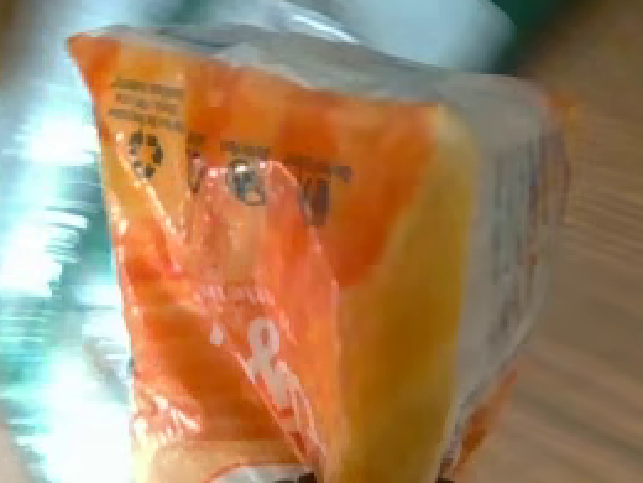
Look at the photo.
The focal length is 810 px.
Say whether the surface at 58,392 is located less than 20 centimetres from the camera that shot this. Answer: no
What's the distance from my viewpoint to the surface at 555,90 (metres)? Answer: The surface at 555,90 sits 0.14 metres from the camera.
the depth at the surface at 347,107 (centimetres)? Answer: Along the camera's viewing axis, the surface at 347,107 is 8 centimetres out.
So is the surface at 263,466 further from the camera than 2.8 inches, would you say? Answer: yes
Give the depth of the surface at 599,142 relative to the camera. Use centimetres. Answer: In this image, the depth of the surface at 599,142 is roughly 14 centimetres.
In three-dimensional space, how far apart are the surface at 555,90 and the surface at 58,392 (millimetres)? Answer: The distance from the surface at 555,90 to the surface at 58,392 is 199 millimetres.
